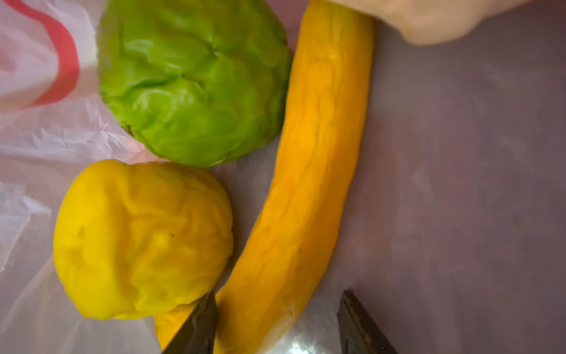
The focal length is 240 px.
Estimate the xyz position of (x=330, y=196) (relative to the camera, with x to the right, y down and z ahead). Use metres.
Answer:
(0.017, 0.006, 0.087)

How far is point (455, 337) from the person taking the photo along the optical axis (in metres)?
0.082

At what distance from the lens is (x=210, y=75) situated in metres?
0.076

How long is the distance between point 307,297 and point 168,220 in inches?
2.47

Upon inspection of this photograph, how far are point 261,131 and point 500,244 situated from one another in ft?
0.280

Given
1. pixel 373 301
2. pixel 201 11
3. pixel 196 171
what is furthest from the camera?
pixel 196 171

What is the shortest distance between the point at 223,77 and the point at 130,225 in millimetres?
65

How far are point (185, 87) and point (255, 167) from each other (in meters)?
0.057

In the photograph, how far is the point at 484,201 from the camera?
79 millimetres

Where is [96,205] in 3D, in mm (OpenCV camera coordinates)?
(-72, 10, 92)

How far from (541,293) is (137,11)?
0.143 metres

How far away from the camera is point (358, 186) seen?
0.099m

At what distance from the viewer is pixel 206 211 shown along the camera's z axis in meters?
0.110

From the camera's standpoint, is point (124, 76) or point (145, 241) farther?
point (145, 241)

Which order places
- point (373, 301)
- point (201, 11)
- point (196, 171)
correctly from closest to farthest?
point (201, 11), point (373, 301), point (196, 171)

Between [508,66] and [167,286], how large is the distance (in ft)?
0.466

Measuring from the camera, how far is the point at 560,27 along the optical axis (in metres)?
0.071

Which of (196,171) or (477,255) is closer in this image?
(477,255)

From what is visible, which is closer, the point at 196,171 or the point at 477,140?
the point at 477,140

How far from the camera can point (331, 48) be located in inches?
3.14

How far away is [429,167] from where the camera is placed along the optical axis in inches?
3.42

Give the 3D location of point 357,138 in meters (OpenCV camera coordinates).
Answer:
(0.027, -0.013, 0.090)

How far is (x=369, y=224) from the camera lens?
96 mm
